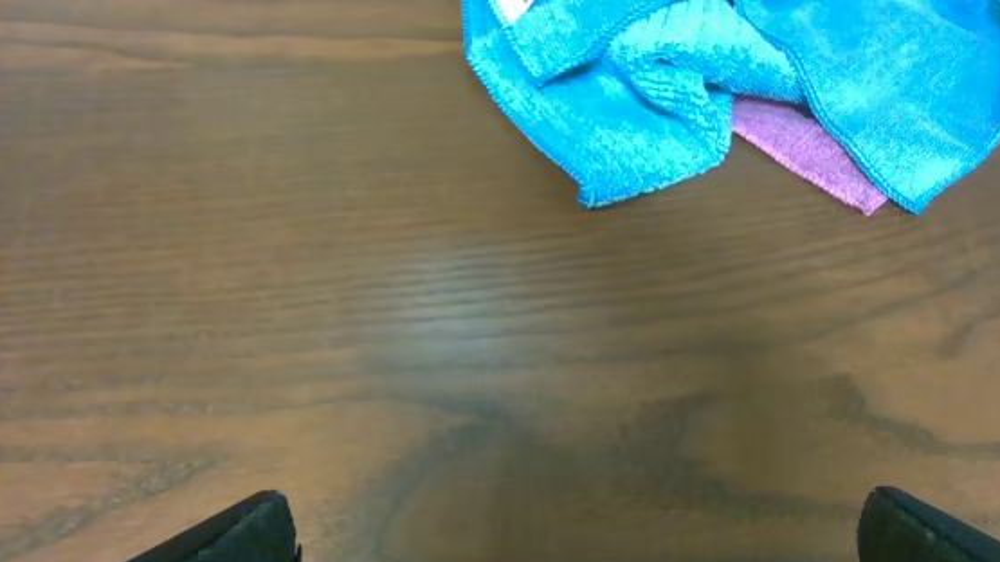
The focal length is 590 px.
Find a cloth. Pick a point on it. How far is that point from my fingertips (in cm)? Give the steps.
Where the fingertips would meet: pixel (566, 536), depth ≈ 9.5 cm
Cloth: pixel (779, 128), depth ≈ 26.4 cm
Ahead = object depth − fingertip depth = 26.4 − 9.5 = 16.9 cm
Right of the fingertips ≈ 9.6 cm
Down from the fingertips ≈ -12.2 cm
Distance = √(ahead² + right² + down²) = √(16.9² + 9.6² + (-12.2)²) = 22.9 cm
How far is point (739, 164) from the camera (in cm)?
26.3
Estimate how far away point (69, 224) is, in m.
0.211
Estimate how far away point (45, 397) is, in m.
0.181
